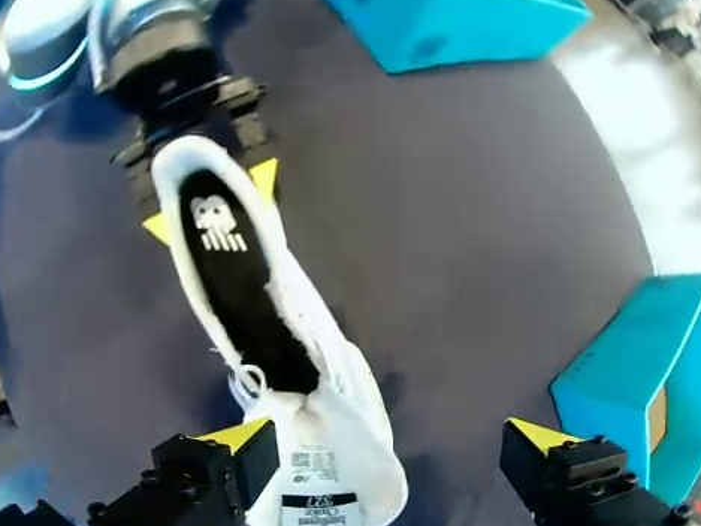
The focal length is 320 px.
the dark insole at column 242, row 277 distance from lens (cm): 23.8
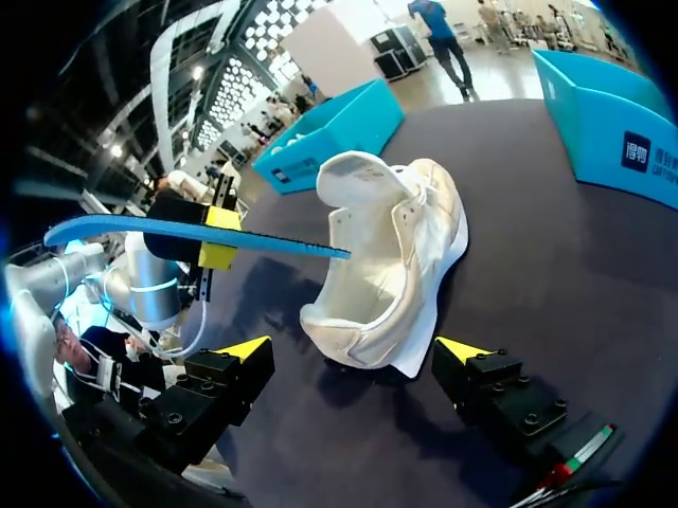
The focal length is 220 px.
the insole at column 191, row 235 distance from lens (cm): 8.8
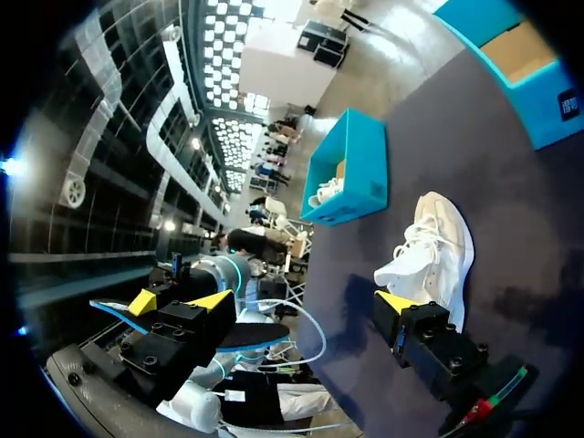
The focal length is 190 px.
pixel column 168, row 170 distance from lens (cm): 506.1
